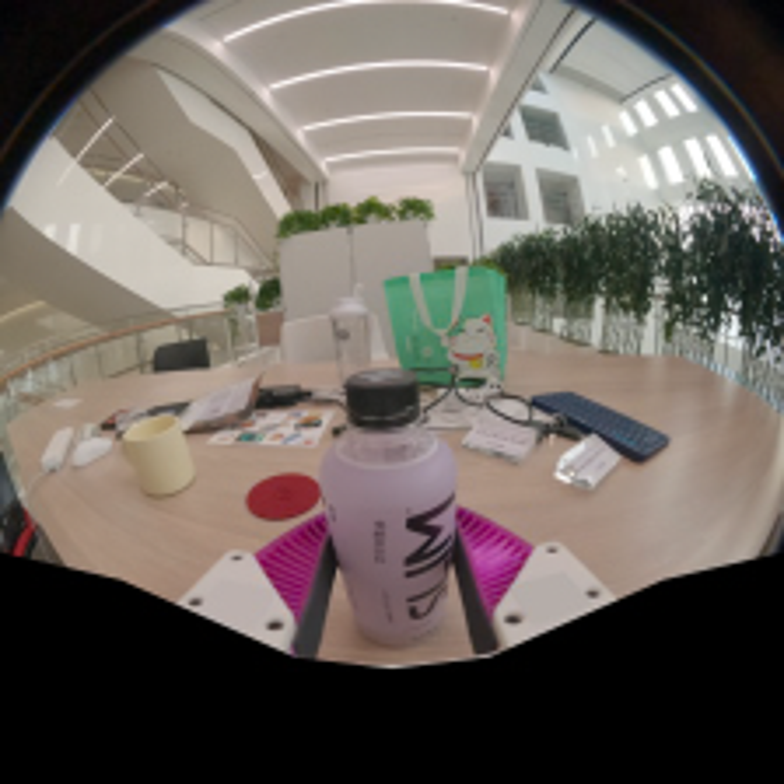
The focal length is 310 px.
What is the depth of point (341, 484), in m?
0.098
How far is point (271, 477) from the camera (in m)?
0.355
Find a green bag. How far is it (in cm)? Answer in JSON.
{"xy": [456, 316], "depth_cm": 63.7}
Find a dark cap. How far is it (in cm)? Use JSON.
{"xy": [372, 397], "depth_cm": 9.6}
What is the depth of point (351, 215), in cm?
276.1
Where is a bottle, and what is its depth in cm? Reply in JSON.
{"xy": [386, 484], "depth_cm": 9.4}
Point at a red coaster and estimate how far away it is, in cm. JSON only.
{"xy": [281, 495], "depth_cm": 32.0}
